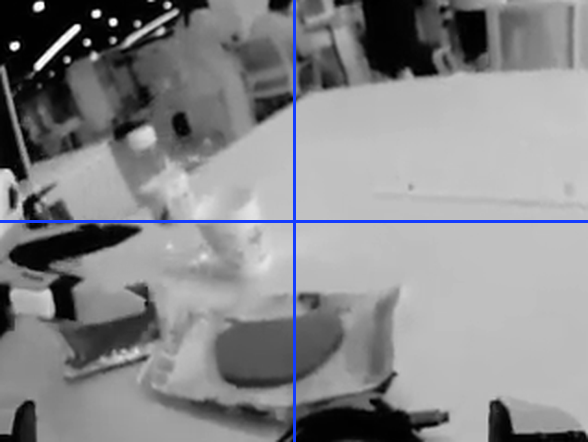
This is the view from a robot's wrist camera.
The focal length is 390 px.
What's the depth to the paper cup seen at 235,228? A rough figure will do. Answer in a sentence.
The image puts the paper cup seen at 235,228 at a depth of 38cm.
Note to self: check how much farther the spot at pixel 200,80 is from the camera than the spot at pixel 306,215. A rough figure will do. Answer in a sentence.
From the camera, the spot at pixel 200,80 is more distant than the spot at pixel 306,215 by 242cm.
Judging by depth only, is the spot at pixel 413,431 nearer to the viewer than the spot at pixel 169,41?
Yes
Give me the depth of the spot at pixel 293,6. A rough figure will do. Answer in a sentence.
The camera is separated from the spot at pixel 293,6 by 295cm.
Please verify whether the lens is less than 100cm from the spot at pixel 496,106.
Yes
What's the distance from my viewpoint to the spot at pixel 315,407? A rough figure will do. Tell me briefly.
The spot at pixel 315,407 sits 23cm from the camera.
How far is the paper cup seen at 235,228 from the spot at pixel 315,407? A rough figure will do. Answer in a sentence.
The distance from the paper cup seen at 235,228 to the spot at pixel 315,407 is 20cm.
